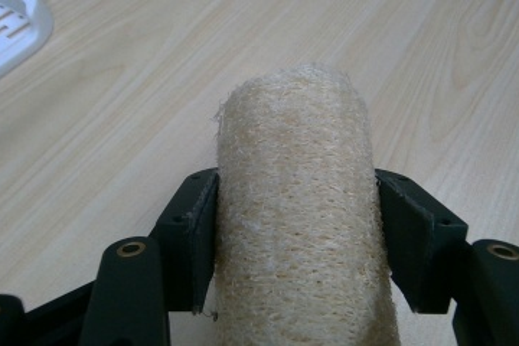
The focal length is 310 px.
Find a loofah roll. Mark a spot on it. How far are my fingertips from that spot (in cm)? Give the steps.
Where the fingertips would meet: at (294, 193), depth ~ 11.4 cm
Loofah roll: at (303, 289), depth ~ 5.9 cm
Ahead = object depth - fingertip depth = 5.9 - 11.4 = -5.5 cm
Right of the fingertips ~ -0.3 cm
Down from the fingertips ~ 1.4 cm
Total distance = sqrt(ahead**2 + right**2 + down**2) = sqrt((-5.5)**2 + (-0.3)**2 + 1.4**2) = 5.7 cm
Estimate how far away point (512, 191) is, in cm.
15.1
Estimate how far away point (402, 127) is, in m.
0.166
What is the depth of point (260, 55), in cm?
18.5
